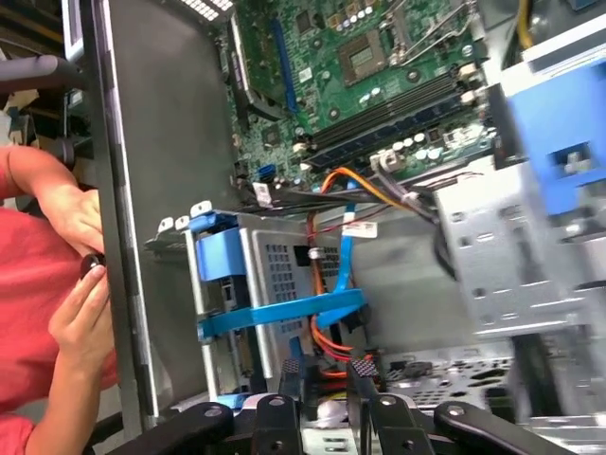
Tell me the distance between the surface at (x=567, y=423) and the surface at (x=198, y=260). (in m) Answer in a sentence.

The Euclidean distance from the surface at (x=567, y=423) to the surface at (x=198, y=260) measures 0.198 m.

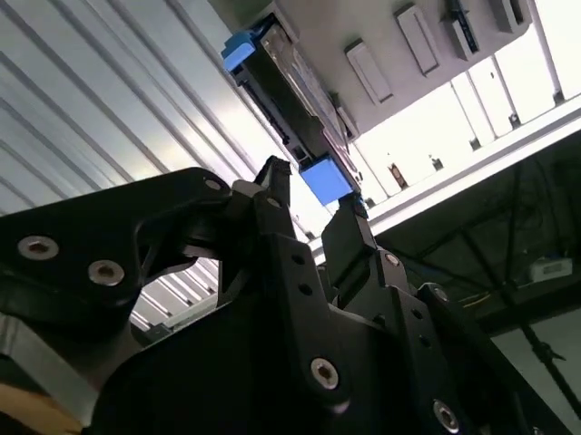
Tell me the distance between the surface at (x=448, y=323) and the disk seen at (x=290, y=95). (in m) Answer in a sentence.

The Euclidean distance from the surface at (x=448, y=323) to the disk seen at (x=290, y=95) measures 0.131 m.

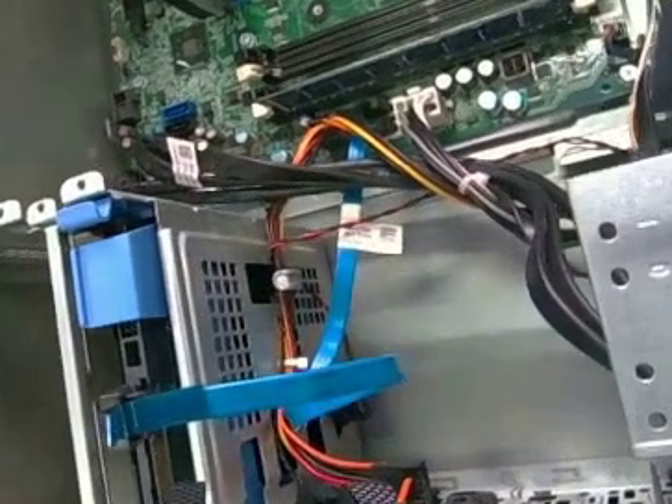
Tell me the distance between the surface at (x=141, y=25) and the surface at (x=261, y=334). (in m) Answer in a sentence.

The Euclidean distance from the surface at (x=141, y=25) to the surface at (x=261, y=334) measures 0.205 m.

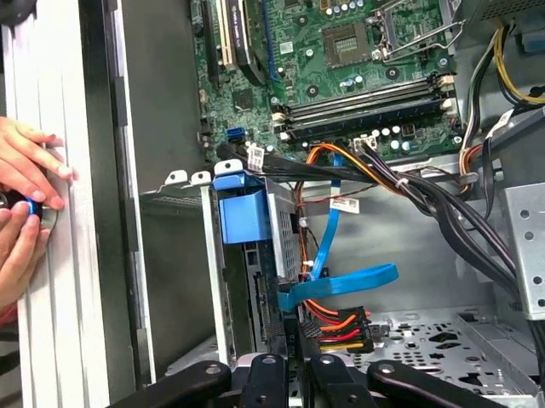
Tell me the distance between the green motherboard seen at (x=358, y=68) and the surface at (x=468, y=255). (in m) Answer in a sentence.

The Euclidean distance from the green motherboard seen at (x=358, y=68) to the surface at (x=468, y=255) measures 0.209 m.

